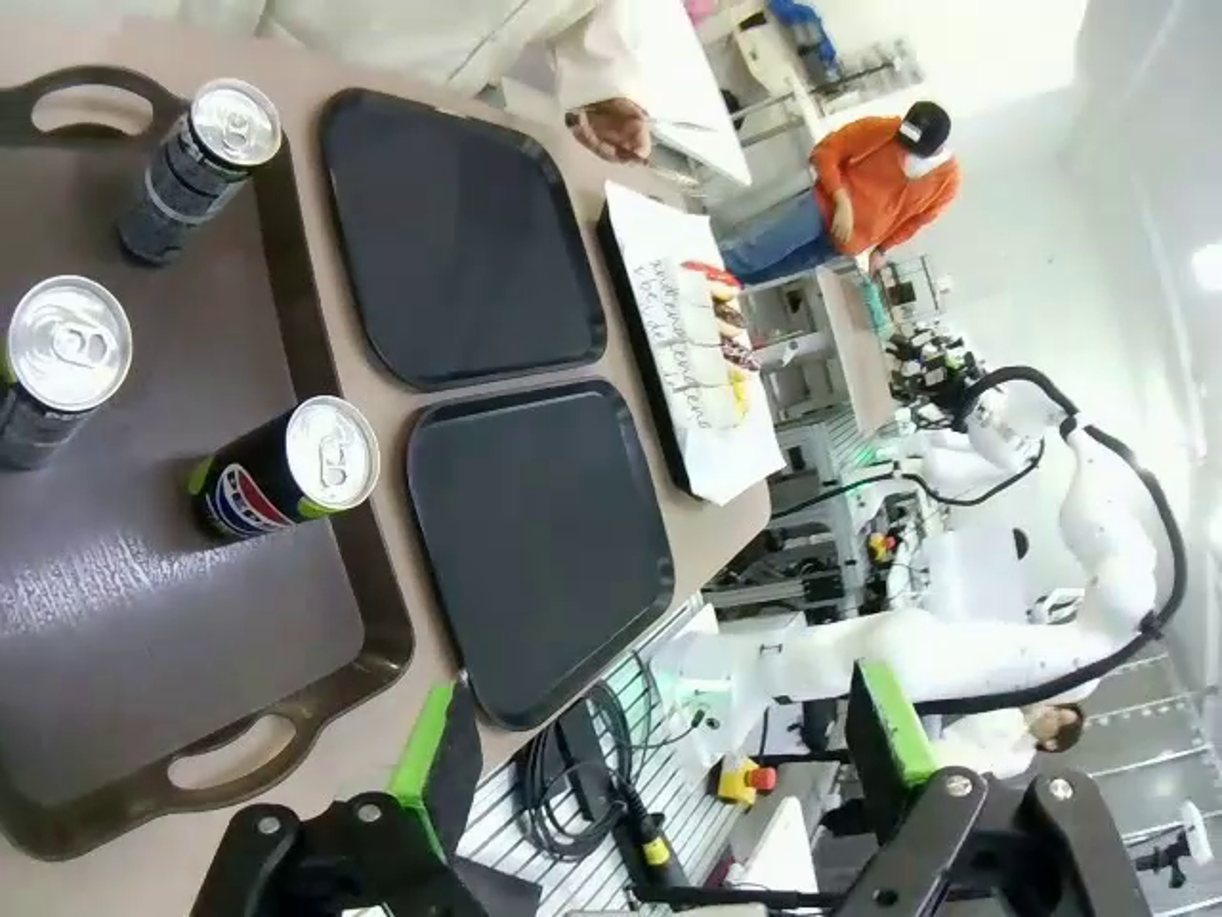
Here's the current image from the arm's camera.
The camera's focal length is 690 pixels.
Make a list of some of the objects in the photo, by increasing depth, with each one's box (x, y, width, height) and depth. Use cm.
black soda can: [0, 275, 132, 195], 19.2 cm
black soda can: [118, 78, 163, 188], 26.3 cm
black soda can: [189, 395, 191, 146], 28.3 cm
brown serving tray: [0, 67, 414, 791], 28.5 cm
black plastic tray: [321, 90, 284, 300], 57.9 cm
black plastic tray: [407, 380, 267, 350], 59.5 cm
black plastic tray: [596, 206, 107, 295], 81.3 cm

